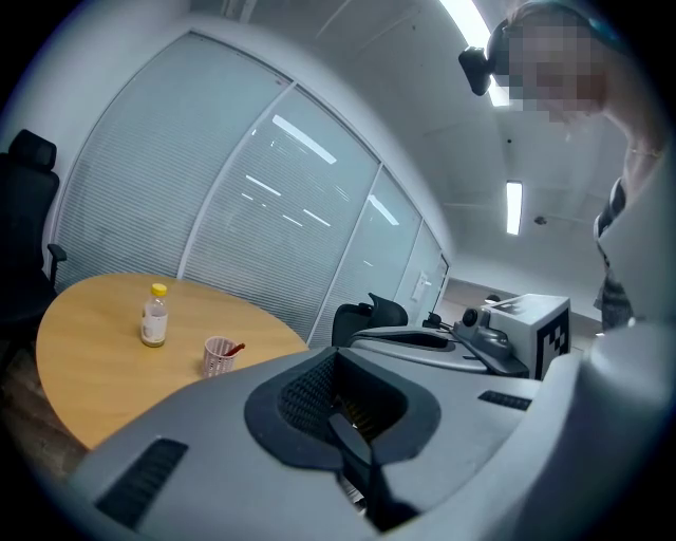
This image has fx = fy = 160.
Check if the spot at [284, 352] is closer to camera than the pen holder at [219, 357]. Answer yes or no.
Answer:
no
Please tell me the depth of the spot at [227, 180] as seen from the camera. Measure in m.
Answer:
0.82 meters
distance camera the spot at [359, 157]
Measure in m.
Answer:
1.36 meters
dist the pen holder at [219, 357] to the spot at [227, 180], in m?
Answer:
1.04 meters
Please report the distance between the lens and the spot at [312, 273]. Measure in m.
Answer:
1.34 meters
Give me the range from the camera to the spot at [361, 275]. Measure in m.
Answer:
1.69 meters
